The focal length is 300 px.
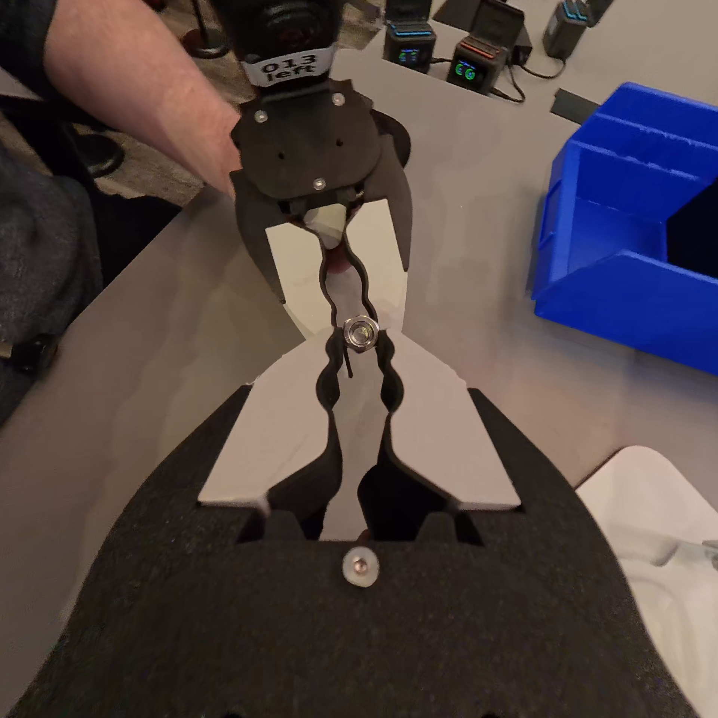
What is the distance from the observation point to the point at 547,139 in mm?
401

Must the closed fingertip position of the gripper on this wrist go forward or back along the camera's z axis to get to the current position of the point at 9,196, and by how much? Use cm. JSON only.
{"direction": "forward", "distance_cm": 8.9}

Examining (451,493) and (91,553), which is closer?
(451,493)

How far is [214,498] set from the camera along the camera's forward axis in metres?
0.062

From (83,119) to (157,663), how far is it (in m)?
0.456

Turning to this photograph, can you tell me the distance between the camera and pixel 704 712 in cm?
18.6

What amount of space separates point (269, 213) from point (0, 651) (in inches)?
11.77

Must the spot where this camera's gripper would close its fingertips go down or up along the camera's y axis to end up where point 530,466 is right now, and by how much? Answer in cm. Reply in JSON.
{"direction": "down", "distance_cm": 3.6}

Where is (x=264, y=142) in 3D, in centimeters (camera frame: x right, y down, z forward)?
(-4.9, -11.1, 15.4)

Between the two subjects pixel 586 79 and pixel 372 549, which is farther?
pixel 586 79

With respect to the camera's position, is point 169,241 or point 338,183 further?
point 169,241

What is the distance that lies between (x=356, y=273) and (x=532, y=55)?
0.647 m

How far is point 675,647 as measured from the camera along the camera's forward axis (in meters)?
0.193

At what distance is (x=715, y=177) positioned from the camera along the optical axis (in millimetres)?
303

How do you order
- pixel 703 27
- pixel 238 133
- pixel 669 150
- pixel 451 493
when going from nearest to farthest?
pixel 451 493 < pixel 238 133 < pixel 669 150 < pixel 703 27

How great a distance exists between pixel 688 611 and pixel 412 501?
287 mm

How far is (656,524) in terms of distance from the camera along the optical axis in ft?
0.747

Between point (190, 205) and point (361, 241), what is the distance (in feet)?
0.821

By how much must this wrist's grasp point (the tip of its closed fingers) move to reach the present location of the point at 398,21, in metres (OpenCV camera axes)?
(0.061, -0.522, 0.333)

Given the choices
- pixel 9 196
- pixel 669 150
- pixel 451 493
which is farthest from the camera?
pixel 669 150

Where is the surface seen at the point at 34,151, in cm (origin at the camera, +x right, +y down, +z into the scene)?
(-40.4, -25.9, 37.5)

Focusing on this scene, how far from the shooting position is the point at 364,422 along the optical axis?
24.4 cm

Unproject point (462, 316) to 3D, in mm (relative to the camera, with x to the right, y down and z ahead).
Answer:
(99, -41, 289)

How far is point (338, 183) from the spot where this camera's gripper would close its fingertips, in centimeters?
8.3

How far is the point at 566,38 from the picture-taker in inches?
21.28

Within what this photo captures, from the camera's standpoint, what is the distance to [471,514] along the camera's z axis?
0.201ft

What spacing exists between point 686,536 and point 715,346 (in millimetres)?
152
